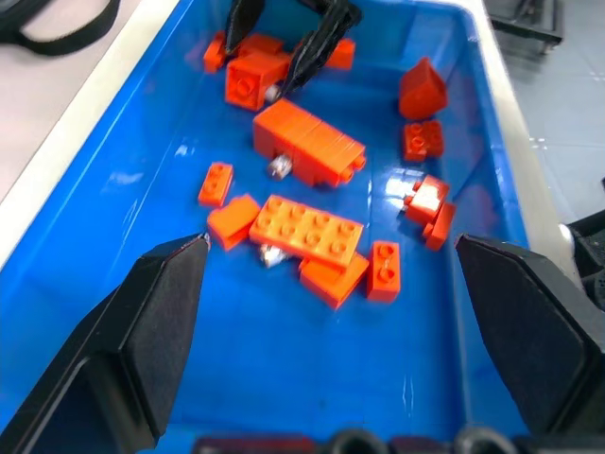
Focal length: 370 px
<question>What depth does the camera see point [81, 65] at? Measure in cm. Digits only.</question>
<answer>31.3</answer>
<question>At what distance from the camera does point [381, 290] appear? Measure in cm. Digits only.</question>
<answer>19.8</answer>
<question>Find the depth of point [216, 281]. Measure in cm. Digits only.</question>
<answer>21.0</answer>
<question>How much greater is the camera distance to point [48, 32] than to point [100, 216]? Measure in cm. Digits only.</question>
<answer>13.8</answer>
